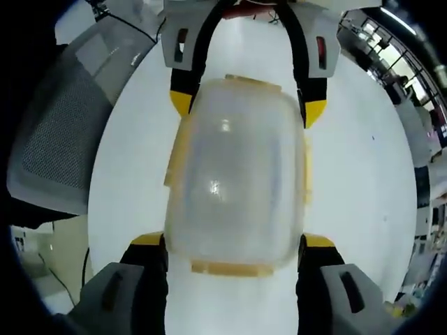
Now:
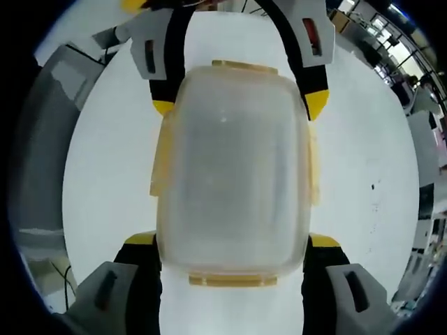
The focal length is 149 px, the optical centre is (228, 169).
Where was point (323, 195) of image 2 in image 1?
[343, 131]
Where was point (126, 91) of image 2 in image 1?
hidden
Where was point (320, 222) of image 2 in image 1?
[347, 149]
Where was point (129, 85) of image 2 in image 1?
hidden
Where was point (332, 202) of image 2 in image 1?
[350, 138]
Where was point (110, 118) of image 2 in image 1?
hidden
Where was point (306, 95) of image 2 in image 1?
on the gripper
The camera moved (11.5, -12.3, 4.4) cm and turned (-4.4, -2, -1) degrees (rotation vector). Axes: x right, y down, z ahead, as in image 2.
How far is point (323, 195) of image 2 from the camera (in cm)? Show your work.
In image 1: (343, 131)
Lens distortion: too large to triangulate
Depth by eye ≈ 16.8 cm
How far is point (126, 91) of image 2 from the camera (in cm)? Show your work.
In image 1: hidden, so can't triangulate
Depth by eye ≈ 17.8 cm
